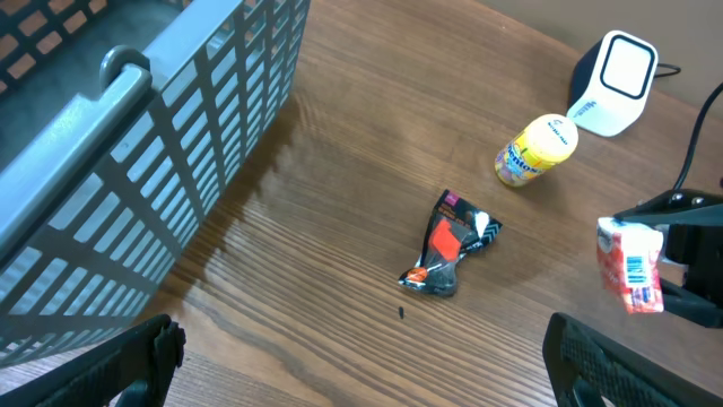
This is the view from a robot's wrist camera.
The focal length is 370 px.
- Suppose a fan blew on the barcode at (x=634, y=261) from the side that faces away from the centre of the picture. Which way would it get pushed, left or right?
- Left
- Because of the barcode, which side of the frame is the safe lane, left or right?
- Left
